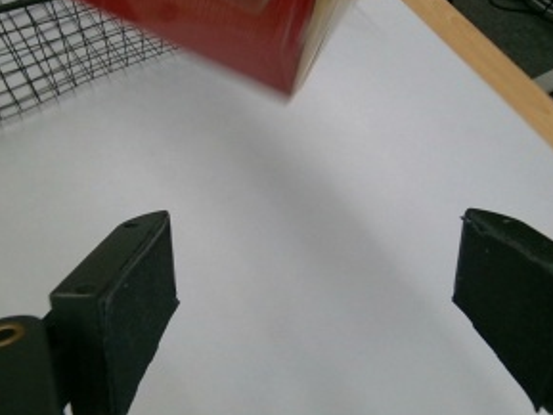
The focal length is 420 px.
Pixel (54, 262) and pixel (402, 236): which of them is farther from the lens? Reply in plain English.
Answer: Between pixel (54, 262) and pixel (402, 236), the object deeper in the scene is pixel (402, 236).
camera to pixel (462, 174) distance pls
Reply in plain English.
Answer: The distance between the lens and pixel (462, 174) is 0.309 meters.
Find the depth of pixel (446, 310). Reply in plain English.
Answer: The distance between the lens and pixel (446, 310) is 0.259 meters.
